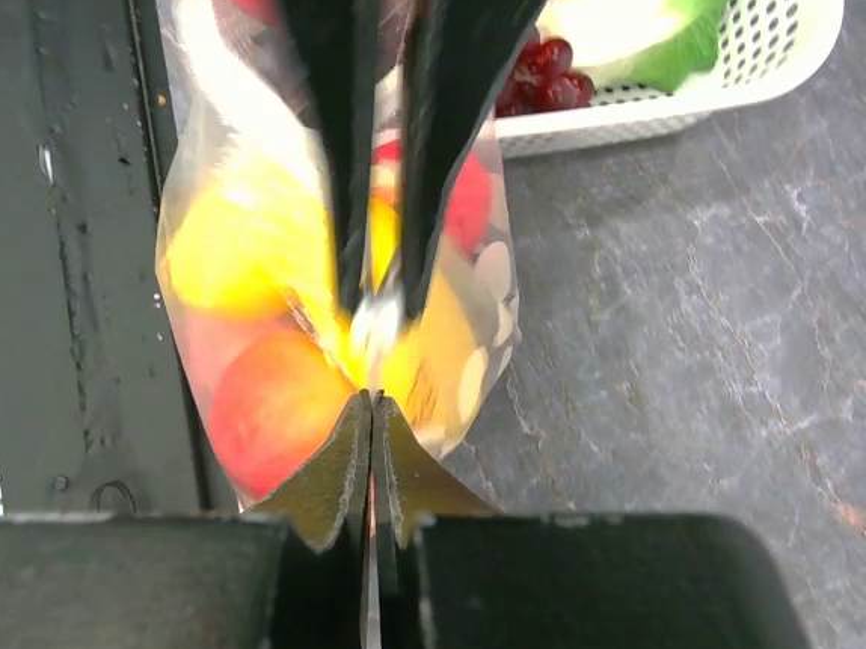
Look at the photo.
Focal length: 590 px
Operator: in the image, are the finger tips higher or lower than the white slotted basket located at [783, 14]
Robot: Lower.
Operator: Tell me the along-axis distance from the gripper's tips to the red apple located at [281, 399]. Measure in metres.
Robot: 0.031m.
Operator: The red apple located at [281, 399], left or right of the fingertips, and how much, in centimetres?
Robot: Left by 3.1cm.
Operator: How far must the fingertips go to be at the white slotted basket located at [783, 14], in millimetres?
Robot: 377mm.
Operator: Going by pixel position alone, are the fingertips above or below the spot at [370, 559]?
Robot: Above.
